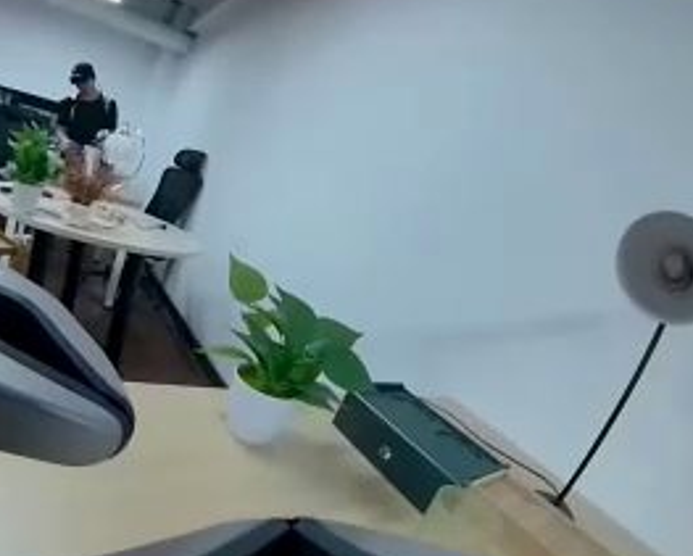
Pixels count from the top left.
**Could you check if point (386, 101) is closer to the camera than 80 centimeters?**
No.

